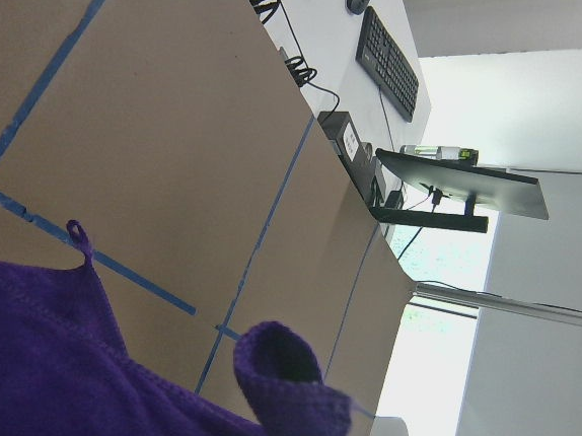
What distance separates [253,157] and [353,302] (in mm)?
525

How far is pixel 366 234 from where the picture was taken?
1.112 metres

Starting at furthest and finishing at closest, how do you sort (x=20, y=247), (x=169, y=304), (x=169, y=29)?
(x=169, y=304)
(x=169, y=29)
(x=20, y=247)

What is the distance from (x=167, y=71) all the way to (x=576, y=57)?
2050 mm

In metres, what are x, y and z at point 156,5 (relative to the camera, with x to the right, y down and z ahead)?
(-0.149, -0.236, 0.518)

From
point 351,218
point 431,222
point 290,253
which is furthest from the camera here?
point 431,222

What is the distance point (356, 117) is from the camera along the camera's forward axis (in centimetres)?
121.1

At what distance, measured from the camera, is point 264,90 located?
0.705m

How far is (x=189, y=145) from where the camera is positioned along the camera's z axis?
588mm

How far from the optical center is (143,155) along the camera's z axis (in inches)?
20.81

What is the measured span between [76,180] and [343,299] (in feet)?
2.297

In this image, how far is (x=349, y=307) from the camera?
1.077 metres

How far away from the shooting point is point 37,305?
0.887 ft

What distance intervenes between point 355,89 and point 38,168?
2.927 feet

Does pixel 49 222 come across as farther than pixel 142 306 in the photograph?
No

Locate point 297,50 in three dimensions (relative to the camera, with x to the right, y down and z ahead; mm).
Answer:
(13, -331, 926)

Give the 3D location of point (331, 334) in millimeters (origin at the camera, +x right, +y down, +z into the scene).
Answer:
(86, 248, 1013)

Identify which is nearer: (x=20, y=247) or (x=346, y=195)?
(x=20, y=247)

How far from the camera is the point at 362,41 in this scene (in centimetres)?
117.2

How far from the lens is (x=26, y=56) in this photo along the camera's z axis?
1.337ft

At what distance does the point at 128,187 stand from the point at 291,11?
1.833 ft

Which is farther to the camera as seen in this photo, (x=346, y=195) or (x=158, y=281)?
(x=346, y=195)

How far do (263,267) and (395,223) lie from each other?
572 millimetres
